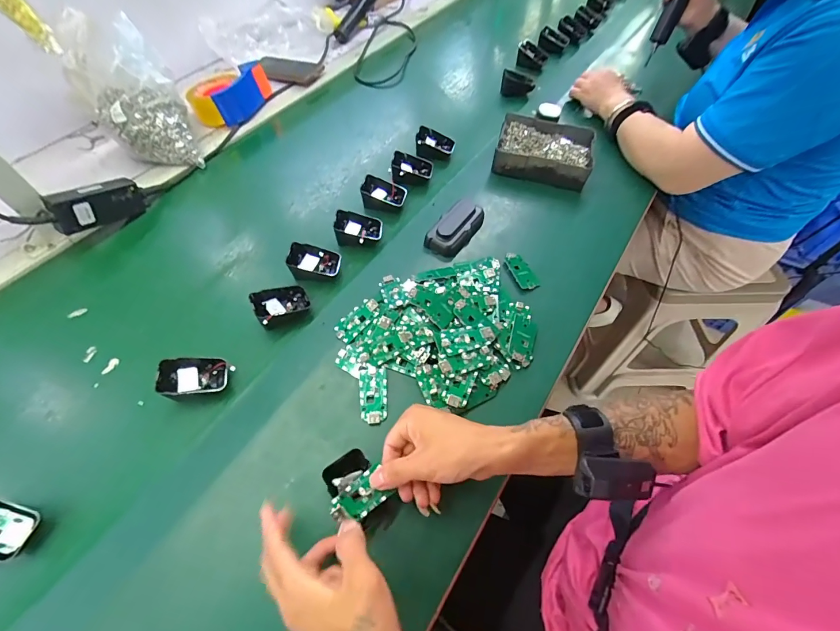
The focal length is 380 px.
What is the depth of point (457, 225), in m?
0.56
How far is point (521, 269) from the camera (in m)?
0.54
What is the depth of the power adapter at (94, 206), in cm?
56.9
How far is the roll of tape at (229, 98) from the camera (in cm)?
74.8
